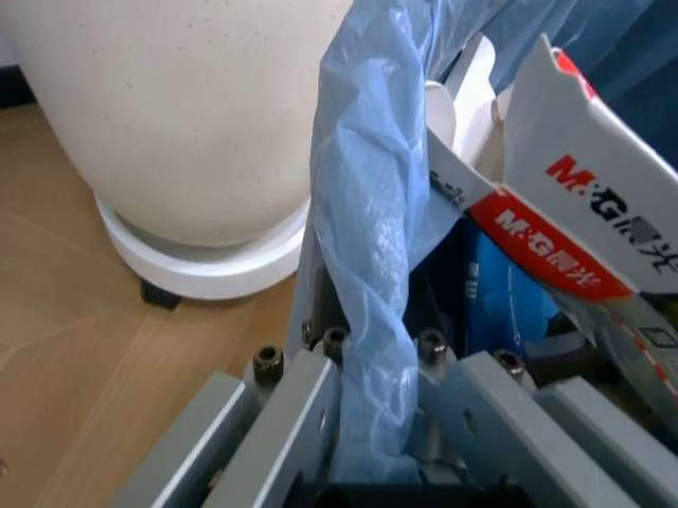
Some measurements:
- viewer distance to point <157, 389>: 49 centimetres.
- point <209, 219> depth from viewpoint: 40 centimetres.
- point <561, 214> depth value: 11 centimetres.
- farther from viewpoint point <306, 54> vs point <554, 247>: Point <306, 54>.
